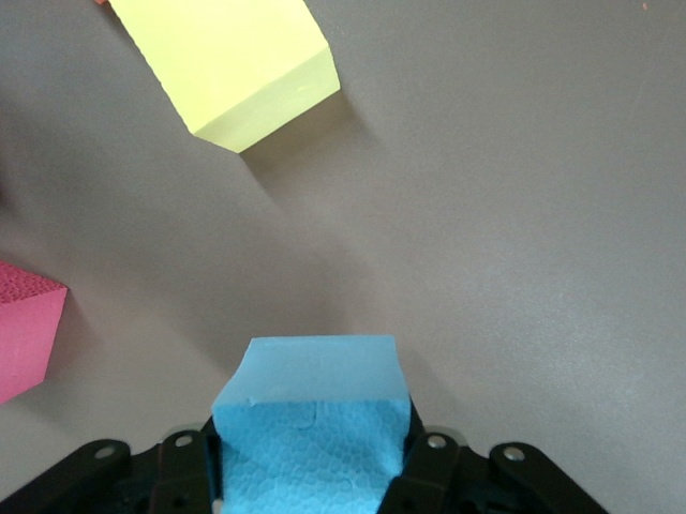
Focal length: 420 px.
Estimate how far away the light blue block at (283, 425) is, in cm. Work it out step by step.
Real size ≈ 5.5 cm
Edges: (215, 425), (408, 425)
Size in pixels = 408 − 215 = 193 px
Distance from the camera = focal length × real size ÷ size in pixels = 420 × 5.5 ÷ 193 = 12.0 cm
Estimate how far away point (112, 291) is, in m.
0.230
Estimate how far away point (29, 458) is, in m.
0.247
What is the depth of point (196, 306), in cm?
22.7
